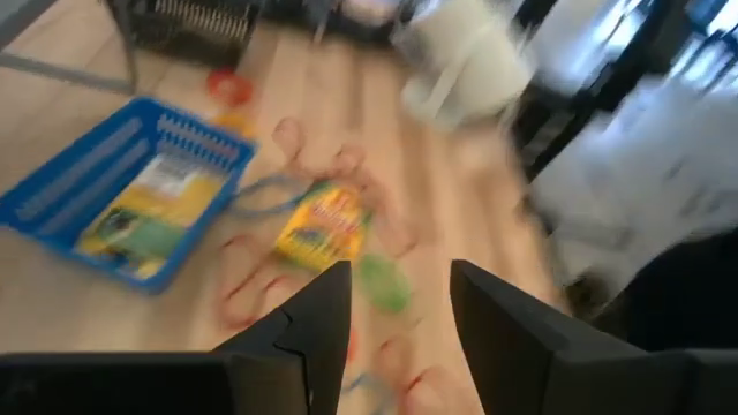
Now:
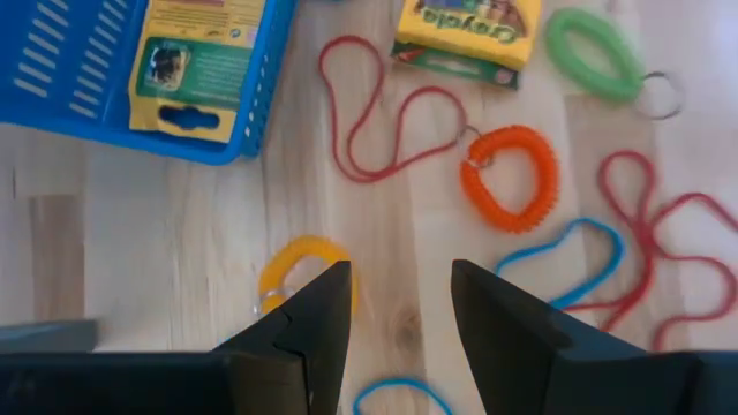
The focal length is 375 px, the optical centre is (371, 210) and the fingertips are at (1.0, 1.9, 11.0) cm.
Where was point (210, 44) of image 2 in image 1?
[155, 221]
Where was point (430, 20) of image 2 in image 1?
[295, 243]
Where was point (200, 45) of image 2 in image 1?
[149, 219]
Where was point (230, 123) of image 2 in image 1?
[157, 266]
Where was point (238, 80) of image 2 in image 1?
[166, 245]
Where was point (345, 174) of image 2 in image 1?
[217, 318]
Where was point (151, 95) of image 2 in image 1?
[103, 237]
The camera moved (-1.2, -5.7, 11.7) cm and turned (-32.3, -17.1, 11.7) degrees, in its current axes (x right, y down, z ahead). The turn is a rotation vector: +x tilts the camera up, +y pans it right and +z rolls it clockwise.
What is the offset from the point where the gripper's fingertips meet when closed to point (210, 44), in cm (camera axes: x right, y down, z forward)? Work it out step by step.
Same point in image 1: (155, 221)
Lens distortion: small
With the camera's turn undone = (155, 221) rotated by (32.3, 17.1, -11.7) degrees = (256, 37)
Shift in x = 256 − 210 = 46 px
Pixels from centre = 256 − 371 = -115 px
Depth = (focal length × move right − pixels from centre × move ahead) ÷ shift = (375 × (-1.2) − (-115) × 11.7) ÷ 46 = (-450 − (-1345.5)) ÷ 46 = 895.5 ÷ 46 = 19.5 cm
Right of the camera = (x − centre x) × depth ÷ focal length = (210 − 371) × 19.5 ÷ 375 = -8.4 cm
Down from the camera = (y − centre y) × depth ÷ focal length = (44 − 210) × 19.5 ÷ 375 = -8.6 cm
From the fingertips = (right, down, depth) − fingertips = (-8.4, -8.6, 19.5) − (1.0, 1.9, 11.0) = (-9.4, -10.5, 8.5) cm
Between the fingers? no
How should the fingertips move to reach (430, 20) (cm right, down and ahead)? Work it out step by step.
Same point in image 1: (295, 243)
Lens distortion: small
With the camera's turn undone = (295, 243) rotated by (32.3, 17.1, -11.7) degrees = (394, 23)
Shift in x = 394 − 430 = -36 px
Pixels from centre = 394 − 371 = 23 px
Depth = (focal length × move right − pixels from centre × move ahead) ÷ shift = (375 × (-1.2) − 23 × 11.7) ÷ (-36) = (-450 − 269.1) ÷ (-36) = -719.1 ÷ (-36) = 20.0 cm
Right of the camera ≈ 3.2 cm
Down from the camera ≈ -10.3 cm
From the fingertips = (right, down, depth) − fingertips = (3.2, -10.3, 20.0) − (1.0, 1.9, 11.0) = (2.2, -12.2, 9.0) cm
Between the fingers? no
